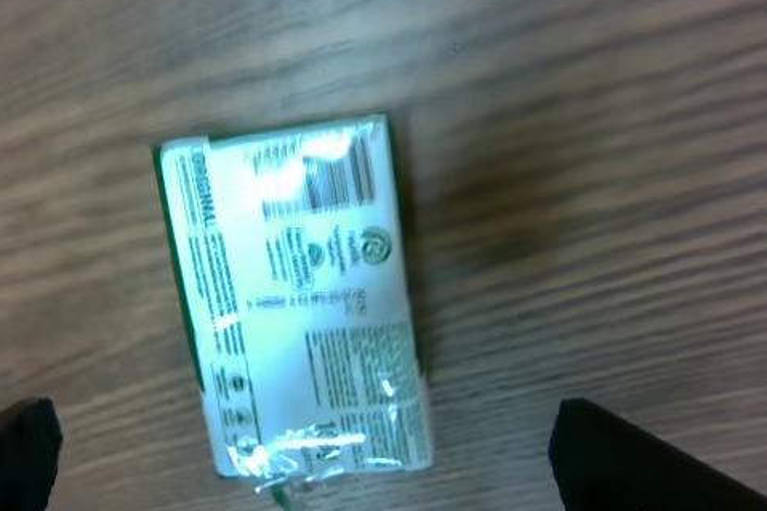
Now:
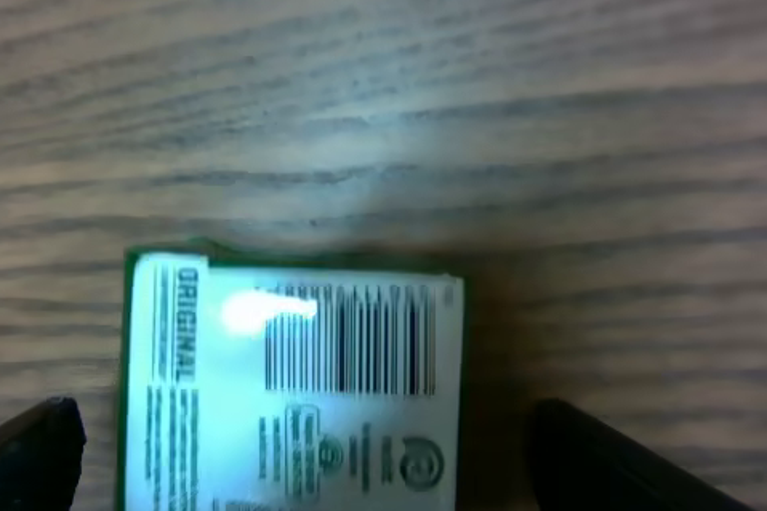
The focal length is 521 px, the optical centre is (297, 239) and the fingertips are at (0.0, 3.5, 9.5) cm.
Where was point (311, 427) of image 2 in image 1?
[300, 238]
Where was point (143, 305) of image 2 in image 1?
[172, 182]
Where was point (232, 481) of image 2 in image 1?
[256, 285]
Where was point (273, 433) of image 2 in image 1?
[276, 248]
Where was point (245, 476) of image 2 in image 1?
[264, 280]
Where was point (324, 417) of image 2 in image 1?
[307, 230]
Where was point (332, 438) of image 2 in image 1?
[314, 243]
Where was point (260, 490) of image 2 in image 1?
[275, 287]
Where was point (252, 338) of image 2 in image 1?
[249, 189]
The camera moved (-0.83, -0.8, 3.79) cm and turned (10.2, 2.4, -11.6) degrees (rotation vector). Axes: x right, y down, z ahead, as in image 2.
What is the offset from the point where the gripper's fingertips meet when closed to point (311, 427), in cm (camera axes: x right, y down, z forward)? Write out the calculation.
Same point in image 1: (300, 238)
Lens distortion: small
Without the rotation = (300, 238) rotated by (-10.2, -2.4, 11.6) degrees = (269, 330)
Disparity in y = 330 - 427 = -97 px
Pixels from centre = 330 - 239 = 91 px
Depth = (focal length * move down - pixels from centre * move ahead) / disparity = (521 * (-0.8) - 91 * 3.79) / (-97) = (-416.8 - 344.89) / (-97) = -761.69 / (-97) = 7.9 cm
Right of the camera = (x - centre x) * depth / focal length = (311 - 297) * 7.9 / 521 = 0.2 cm
Down from the camera = (y - centre y) * depth / focal length = (427 - 239) * 7.9 / 521 = 2.9 cm
Offset = (right, down, depth) - fingertips = (0.2, 2.9, 7.9) - (0.0, 3.5, 9.5) = (0.2, -0.6, -1.6) cm
If I closed now, would that point be between the fingertips? maybe
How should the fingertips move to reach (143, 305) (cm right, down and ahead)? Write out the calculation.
Same point in image 1: (172, 182)
Lens distortion: small
Without the rotation = (172, 182) rotated by (-10.2, -2.4, 11.6) degrees = (155, 248)
Disparity in y = 248 - 305 = -57 px
Pixels from centre = 248 - 239 = 9 px
Depth = (focal length * move down - pixels from centre * move ahead) / disparity = (521 * (-0.8) - 9 * 3.79) / (-57) = (-416.8 - 34.11) / (-57) = -450.91 / (-57) = 7.9 cm
Right of the camera = (x - centre x) * depth / focal length = (143 - 297) * 7.9 / 521 = -2.3 cm
Down from the camera = (y - centre y) * depth / focal length = (305 - 239) * 7.9 / 521 = 1.0 cm
Offset = (right, down, depth) - fingertips = (-2.3, 1.0, 7.9) - (0.0, 3.5, 9.5) = (-2.3, -2.5, -1.6) cm
If I closed now, would that point be between the fingertips? no
